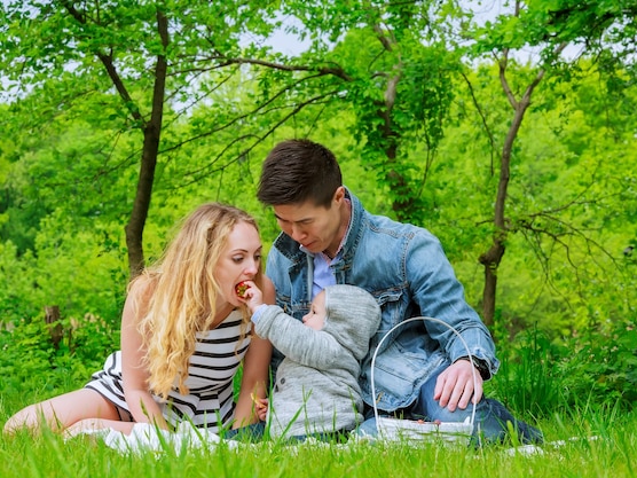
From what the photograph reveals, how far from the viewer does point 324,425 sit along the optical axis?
116 inches

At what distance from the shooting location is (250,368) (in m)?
3.40

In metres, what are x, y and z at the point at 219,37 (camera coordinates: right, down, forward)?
(-0.92, -1.87, 7.45)

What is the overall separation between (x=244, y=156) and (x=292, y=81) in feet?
4.72

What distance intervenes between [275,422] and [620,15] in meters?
3.80

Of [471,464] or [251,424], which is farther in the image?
[251,424]

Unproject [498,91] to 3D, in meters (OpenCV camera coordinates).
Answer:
(2.79, -2.29, 12.47)

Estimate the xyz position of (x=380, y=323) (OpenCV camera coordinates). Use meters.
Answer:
(0.26, 0.35, 3.32)

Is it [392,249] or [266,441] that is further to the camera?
[392,249]

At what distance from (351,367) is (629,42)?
606 centimetres

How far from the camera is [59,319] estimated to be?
23.2 feet

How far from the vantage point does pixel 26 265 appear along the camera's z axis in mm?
22551

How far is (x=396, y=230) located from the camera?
341 cm

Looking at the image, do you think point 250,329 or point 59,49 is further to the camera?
point 59,49

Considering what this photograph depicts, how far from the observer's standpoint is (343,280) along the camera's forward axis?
3.38 m

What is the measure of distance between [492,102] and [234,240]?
390 inches

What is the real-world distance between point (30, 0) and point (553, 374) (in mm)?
5011

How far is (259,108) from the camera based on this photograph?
8777 mm

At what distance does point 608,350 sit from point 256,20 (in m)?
4.80

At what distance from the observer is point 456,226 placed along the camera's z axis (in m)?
10.3

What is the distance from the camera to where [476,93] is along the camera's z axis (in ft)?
43.2

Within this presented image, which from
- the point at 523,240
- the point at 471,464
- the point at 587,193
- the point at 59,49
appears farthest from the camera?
the point at 523,240

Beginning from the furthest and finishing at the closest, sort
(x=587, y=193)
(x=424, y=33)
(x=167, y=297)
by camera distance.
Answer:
(x=587, y=193) > (x=424, y=33) > (x=167, y=297)
